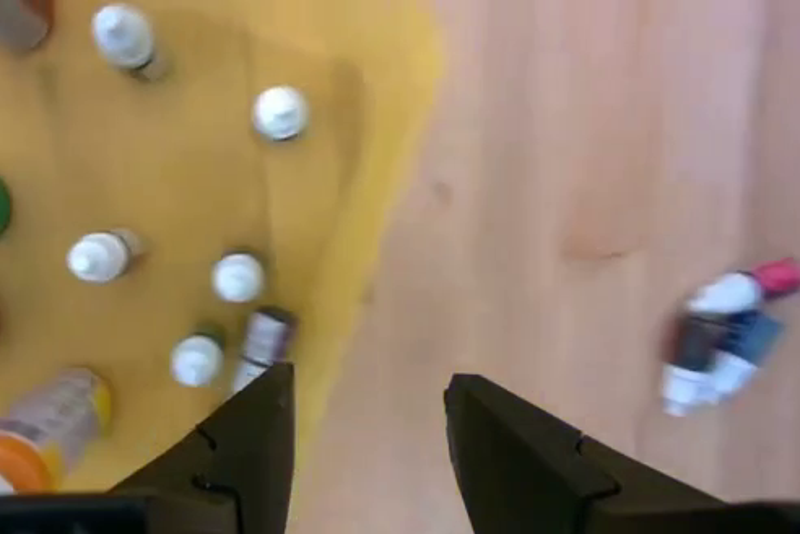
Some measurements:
Q1. Which is it in the photo: is the white cap at (280, 108) up or down from the small vial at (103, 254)?
A1. up

Q2. Which way does the small vial need to move, left or right, to be horizontally centred in the photo?
A2. right

Q3. Pretend the robot grabs the white cap at (280, 108) and brings it to the small vial. Does the gripper carry it left or right in the frame?
A3. left

Q4. Moving forward 40 mm, would the gripper's fingertips stop short of the small vial? Return a boolean.
A4. true

